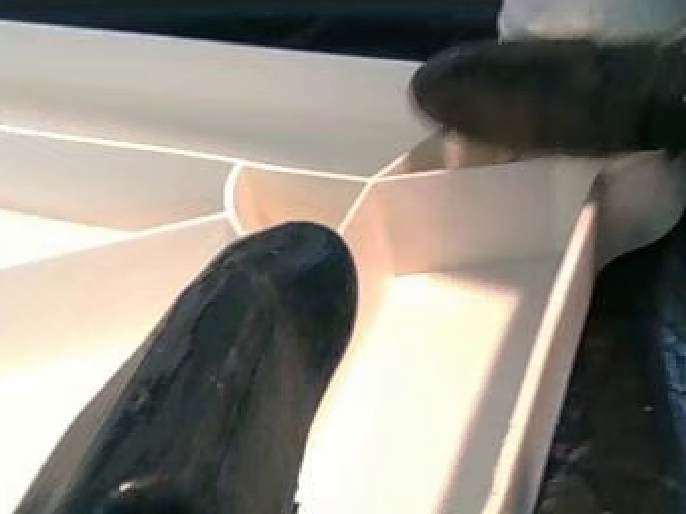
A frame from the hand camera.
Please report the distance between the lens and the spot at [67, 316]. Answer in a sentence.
The range from the camera to the spot at [67, 316] is 8.0 inches.
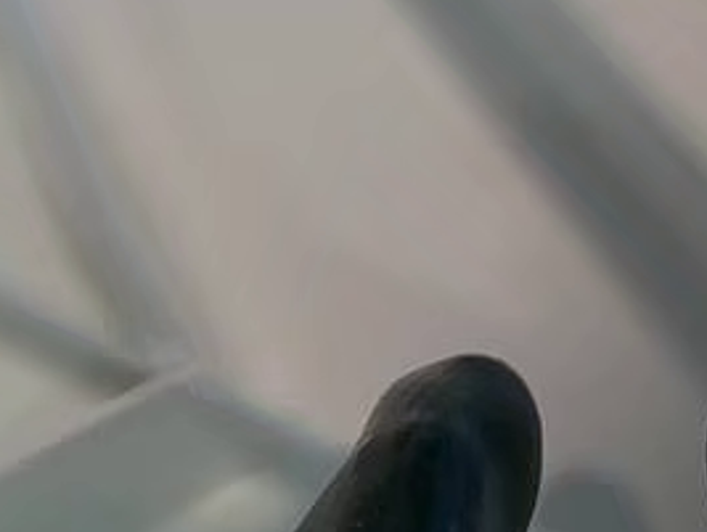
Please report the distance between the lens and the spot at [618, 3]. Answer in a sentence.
The range from the camera to the spot at [618, 3] is 6.0 inches.
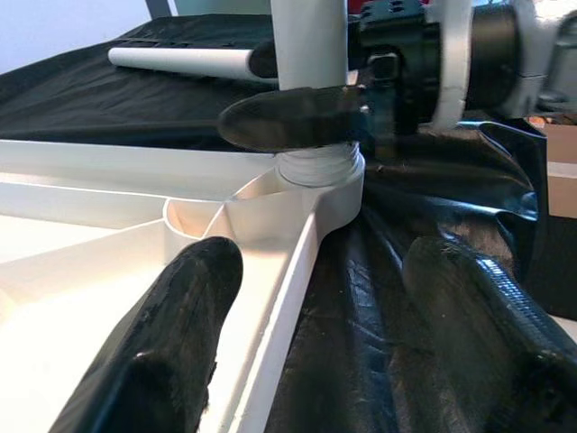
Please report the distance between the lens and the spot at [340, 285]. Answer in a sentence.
The range from the camera to the spot at [340, 285] is 7.1 inches.
